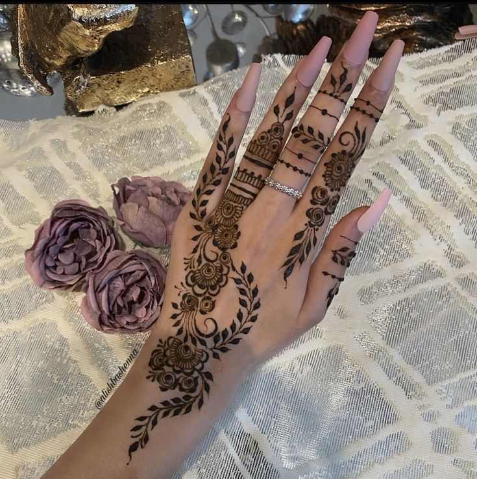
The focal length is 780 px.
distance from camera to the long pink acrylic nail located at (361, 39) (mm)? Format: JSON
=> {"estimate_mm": 362}
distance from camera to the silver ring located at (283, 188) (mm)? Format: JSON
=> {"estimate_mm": 370}
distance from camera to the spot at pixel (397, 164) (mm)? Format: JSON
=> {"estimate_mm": 442}
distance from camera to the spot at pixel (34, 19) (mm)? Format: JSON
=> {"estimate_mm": 424}
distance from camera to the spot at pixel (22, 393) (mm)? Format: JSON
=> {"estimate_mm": 382}
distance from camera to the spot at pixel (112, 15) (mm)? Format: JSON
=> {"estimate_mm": 403}
